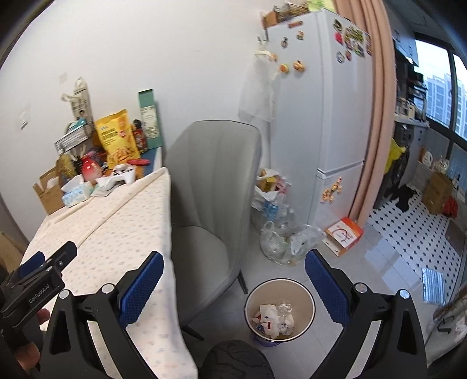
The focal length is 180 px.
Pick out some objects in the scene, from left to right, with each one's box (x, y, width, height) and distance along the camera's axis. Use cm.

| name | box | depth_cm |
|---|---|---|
| red bottle | [82, 154, 20, 31] | 63.3 |
| yellow snack bag | [95, 109, 45, 60] | 70.6 |
| red bottle | [133, 120, 15, 34] | 86.5 |
| green box | [138, 89, 25, 60] | 88.6 |
| gray chair | [165, 121, 96, 220] | 66.7 |
| white trash bin | [244, 278, 72, 69] | 63.4 |
| clear plastic bag | [260, 222, 65, 43] | 102.9 |
| white refrigerator | [267, 10, 106, 220] | 75.4 |
| cardboard box | [323, 217, 40, 40] | 107.0 |

